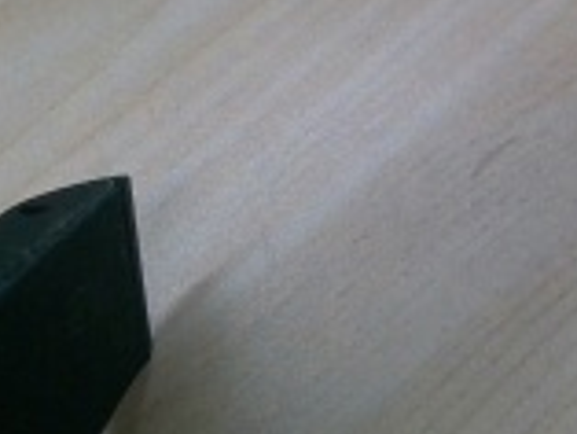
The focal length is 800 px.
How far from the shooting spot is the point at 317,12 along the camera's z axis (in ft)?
0.397

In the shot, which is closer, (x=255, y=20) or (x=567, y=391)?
(x=567, y=391)

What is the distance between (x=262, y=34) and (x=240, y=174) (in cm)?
2.3

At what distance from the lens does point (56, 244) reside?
0.244 ft

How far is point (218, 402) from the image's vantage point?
4.01 inches

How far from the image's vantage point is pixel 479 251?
102 mm

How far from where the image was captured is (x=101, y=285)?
3.18 inches

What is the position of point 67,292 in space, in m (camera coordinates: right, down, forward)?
(-0.019, 0.006, 0.076)

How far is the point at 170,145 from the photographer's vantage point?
11.7cm

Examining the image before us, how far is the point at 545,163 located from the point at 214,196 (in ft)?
0.148

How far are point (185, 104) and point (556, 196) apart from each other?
5.4 centimetres

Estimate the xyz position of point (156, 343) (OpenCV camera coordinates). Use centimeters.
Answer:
(-1.6, 1.6, 10.6)

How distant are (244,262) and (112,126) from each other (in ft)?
0.097

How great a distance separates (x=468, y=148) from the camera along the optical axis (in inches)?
4.24

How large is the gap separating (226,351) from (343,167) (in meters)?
0.028

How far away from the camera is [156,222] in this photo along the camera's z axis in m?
0.113

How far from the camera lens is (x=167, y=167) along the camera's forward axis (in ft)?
0.380

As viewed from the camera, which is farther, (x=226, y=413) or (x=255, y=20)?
(x=255, y=20)

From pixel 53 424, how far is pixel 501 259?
0.055 meters

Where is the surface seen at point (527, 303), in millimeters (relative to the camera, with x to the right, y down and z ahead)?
(30, 11, 98)
